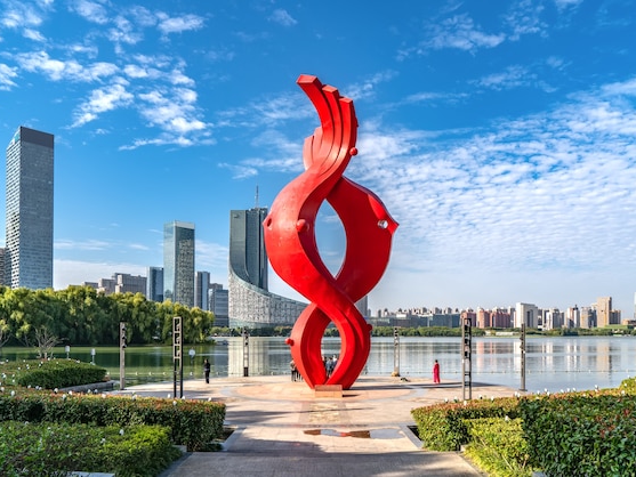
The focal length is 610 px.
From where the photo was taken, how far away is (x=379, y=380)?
73.3ft

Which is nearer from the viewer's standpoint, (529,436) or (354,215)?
(529,436)

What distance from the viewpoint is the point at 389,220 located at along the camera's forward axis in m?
17.6

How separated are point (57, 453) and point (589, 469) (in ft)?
15.9

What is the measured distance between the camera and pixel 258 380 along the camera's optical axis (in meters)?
23.0

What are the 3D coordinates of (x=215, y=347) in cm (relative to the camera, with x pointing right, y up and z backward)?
(-1135, -1205, -6821)

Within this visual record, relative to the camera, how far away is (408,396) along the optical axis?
17629 mm

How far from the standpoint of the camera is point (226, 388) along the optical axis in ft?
66.2

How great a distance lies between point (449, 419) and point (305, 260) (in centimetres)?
752

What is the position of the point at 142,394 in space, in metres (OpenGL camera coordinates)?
(-5.24, -4.64, -18.42)

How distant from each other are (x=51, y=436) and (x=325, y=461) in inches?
148

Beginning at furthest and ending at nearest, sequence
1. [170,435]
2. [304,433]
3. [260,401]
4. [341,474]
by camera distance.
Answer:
[260,401] > [304,433] > [170,435] > [341,474]

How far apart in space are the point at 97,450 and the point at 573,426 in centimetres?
490

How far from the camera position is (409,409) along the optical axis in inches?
594

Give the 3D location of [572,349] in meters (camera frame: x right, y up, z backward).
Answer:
(25.91, -11.32, -62.11)

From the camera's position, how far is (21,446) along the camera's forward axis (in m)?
5.91

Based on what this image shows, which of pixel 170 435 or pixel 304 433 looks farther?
pixel 304 433

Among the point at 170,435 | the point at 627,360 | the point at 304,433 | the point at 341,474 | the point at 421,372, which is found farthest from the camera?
the point at 627,360

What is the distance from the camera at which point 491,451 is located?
7.84m

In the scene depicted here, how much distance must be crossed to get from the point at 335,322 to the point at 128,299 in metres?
47.3

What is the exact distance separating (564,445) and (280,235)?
1172 cm

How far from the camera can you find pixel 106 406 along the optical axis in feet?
31.9

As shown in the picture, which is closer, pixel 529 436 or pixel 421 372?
pixel 529 436
